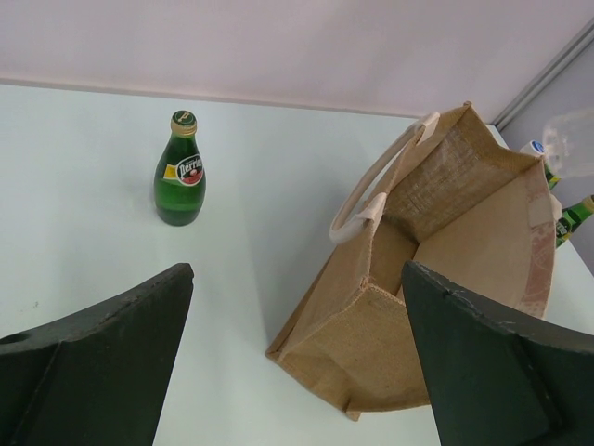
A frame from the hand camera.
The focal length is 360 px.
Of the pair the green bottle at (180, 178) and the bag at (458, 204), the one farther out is the bag.
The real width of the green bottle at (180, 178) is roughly fifty-five millimetres.
